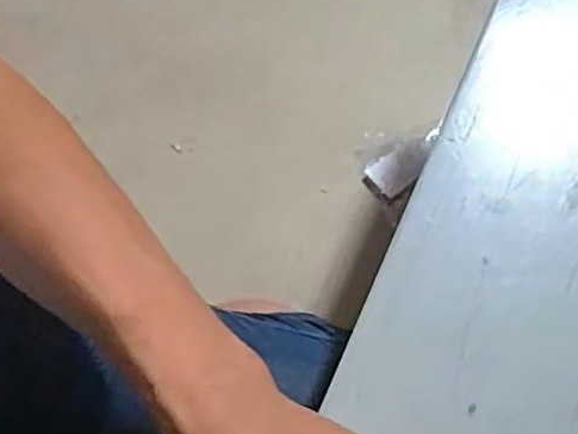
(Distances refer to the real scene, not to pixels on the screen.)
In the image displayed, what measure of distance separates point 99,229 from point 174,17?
82.8 centimetres

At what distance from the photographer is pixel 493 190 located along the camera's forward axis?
0.330m

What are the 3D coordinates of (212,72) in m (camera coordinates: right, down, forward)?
(-0.108, -0.203, 1.044)

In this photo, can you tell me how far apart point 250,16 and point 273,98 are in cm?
13.6

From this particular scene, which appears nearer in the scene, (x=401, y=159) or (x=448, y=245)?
(x=448, y=245)

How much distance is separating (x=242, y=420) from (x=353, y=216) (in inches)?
28.07

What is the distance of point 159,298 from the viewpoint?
28.2cm

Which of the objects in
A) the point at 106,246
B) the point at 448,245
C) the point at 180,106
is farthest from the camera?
the point at 180,106

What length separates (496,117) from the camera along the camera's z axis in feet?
1.130

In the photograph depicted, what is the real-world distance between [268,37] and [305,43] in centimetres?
5.5

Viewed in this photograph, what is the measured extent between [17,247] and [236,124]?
28.69 inches

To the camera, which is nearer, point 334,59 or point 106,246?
point 106,246

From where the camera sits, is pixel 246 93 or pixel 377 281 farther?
pixel 246 93

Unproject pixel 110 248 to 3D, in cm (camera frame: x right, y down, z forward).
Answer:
(-7.2, 1.3, 29.0)

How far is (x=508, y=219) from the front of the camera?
32.6cm

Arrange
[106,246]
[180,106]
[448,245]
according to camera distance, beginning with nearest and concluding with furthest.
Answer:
[106,246], [448,245], [180,106]

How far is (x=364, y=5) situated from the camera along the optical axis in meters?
1.096

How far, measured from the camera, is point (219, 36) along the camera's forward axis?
3.497ft

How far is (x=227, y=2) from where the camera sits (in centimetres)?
107.8

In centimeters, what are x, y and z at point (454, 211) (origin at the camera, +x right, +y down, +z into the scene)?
(7.5, -0.2, 32.7)

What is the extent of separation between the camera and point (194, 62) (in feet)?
3.431

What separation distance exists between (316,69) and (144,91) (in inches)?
9.74

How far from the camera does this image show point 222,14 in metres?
1.073
